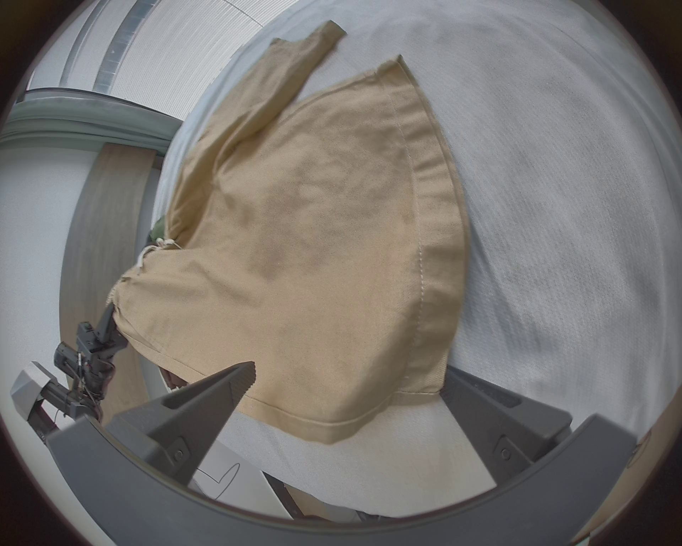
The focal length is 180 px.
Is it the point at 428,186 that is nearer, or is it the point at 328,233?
the point at 428,186

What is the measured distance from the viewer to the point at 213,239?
0.208 meters

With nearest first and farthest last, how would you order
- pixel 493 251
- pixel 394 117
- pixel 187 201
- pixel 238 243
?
pixel 493 251, pixel 394 117, pixel 238 243, pixel 187 201

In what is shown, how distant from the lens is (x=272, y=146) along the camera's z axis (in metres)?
0.153

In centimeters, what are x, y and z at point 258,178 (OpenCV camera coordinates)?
(-7.9, -9.1, 15.6)

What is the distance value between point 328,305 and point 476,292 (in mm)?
85

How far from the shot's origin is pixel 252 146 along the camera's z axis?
0.171m

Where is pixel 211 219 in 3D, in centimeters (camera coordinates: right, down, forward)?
(-16.9, -7.0, 20.7)

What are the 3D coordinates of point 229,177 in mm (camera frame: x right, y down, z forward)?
(-128, -110, 178)

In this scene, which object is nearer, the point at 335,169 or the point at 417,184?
the point at 417,184

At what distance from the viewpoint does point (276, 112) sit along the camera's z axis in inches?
6.11

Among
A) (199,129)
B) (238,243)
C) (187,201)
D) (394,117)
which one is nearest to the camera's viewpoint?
(394,117)

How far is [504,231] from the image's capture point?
69 mm

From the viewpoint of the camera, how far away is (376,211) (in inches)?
4.09

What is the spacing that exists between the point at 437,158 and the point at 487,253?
0.057 m

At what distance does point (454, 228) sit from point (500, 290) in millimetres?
38

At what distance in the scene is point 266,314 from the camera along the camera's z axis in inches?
5.71

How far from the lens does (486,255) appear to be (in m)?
0.075

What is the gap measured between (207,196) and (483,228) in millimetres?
310

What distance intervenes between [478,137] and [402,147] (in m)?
0.045

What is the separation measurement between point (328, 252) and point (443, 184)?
80mm

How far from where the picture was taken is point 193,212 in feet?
0.747

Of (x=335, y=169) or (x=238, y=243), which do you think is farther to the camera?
(x=238, y=243)
